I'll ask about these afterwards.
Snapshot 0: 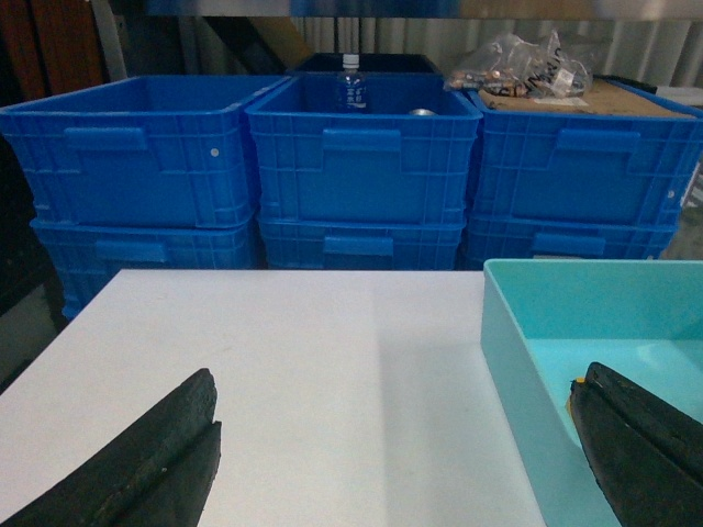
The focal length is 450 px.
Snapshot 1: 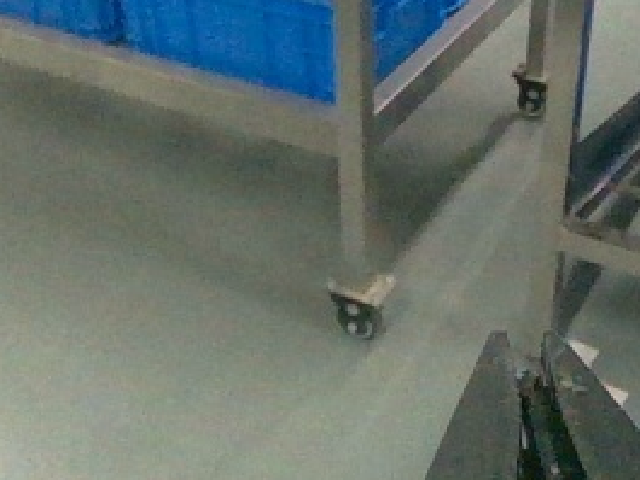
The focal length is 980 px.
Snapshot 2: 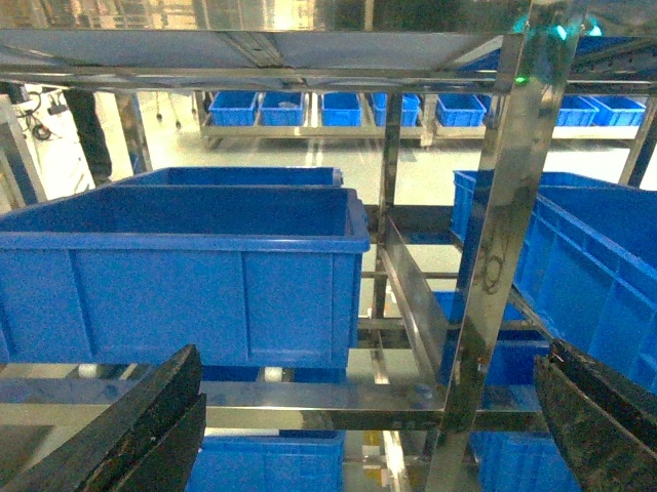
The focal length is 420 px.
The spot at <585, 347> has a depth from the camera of 48.6 cm.
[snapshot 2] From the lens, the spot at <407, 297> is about 76.2 cm away.
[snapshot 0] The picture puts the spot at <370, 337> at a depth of 50.8 cm.
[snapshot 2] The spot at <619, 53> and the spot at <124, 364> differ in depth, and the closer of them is the spot at <619, 53>.
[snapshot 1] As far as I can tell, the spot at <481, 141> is 197.6 cm from the camera.
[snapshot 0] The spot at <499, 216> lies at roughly 67.9 cm from the camera.
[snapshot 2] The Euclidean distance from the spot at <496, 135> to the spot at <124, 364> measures 49.5 cm.
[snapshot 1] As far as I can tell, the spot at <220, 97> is 142.4 cm from the camera.
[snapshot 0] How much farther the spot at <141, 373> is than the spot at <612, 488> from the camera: 36.2 cm.
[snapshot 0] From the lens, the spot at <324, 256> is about 68.4 cm away.
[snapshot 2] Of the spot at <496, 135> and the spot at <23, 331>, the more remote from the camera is the spot at <23, 331>.
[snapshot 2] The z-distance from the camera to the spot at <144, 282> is 46.7 cm.
